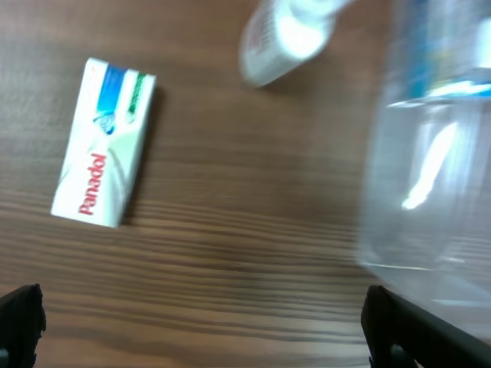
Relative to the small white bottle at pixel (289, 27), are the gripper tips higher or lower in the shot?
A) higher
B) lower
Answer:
B
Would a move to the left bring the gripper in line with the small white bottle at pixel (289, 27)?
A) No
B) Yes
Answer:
A
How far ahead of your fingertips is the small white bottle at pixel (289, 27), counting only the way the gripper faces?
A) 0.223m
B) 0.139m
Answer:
B
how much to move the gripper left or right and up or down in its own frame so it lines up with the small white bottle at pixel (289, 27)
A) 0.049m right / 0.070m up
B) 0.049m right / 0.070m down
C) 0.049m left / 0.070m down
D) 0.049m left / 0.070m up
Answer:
A
